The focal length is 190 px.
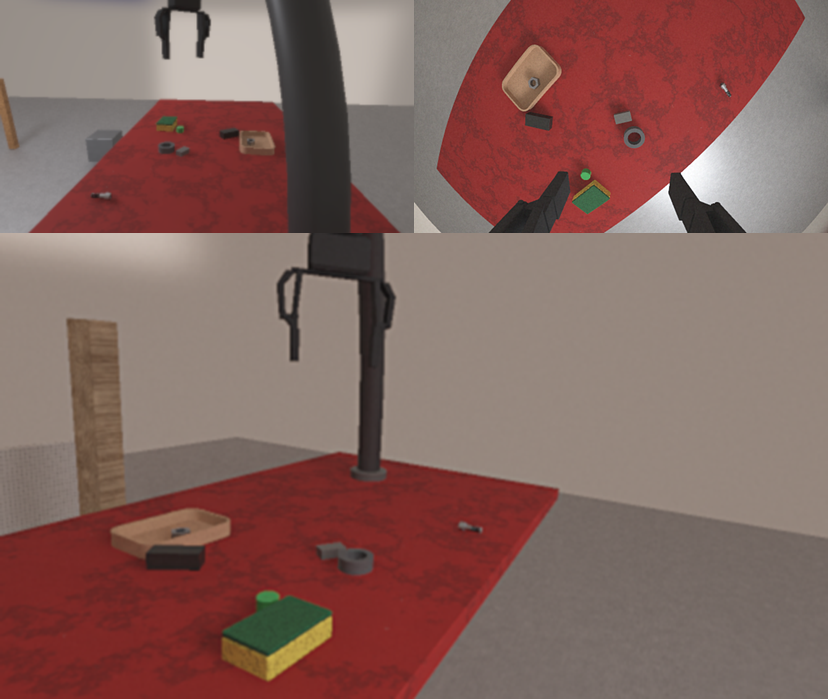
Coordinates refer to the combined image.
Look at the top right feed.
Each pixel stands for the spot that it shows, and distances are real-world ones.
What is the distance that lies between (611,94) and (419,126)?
280.3 centimetres

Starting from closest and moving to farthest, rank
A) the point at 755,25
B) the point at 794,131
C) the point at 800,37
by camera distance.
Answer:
1. the point at 755,25
2. the point at 800,37
3. the point at 794,131

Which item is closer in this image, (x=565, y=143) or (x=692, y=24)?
(x=692, y=24)

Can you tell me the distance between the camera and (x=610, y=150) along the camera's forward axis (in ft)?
1.52

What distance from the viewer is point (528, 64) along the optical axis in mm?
408

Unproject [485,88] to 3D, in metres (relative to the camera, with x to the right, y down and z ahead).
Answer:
(-0.381, -0.081, 0.424)

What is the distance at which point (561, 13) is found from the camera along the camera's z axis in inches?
15.00

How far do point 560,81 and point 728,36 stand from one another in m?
0.43

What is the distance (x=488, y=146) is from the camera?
468 millimetres

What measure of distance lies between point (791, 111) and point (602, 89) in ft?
6.71

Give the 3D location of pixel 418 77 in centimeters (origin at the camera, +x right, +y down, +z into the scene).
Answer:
(-247.6, -47.8, 127.1)

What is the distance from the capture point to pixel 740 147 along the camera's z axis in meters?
1.45

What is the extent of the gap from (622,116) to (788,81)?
1.88 m

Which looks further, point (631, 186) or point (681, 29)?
point (631, 186)

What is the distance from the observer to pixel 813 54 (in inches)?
47.25

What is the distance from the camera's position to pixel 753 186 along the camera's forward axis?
5.155ft

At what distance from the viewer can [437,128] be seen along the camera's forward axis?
4.677 feet
